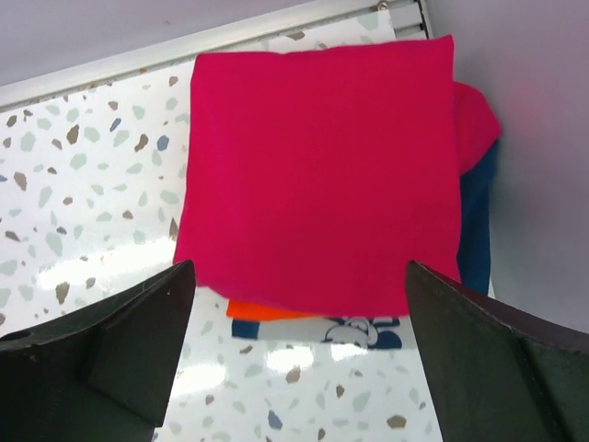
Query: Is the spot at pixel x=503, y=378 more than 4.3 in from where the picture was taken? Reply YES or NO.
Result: NO
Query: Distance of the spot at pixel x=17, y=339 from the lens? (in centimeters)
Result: 7 cm
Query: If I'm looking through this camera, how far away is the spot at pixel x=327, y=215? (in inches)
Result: 12 in
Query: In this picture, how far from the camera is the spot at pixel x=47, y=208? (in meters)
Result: 0.37 m
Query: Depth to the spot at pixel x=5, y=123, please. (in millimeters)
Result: 374 mm
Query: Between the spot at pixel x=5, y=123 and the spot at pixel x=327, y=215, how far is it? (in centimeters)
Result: 35 cm
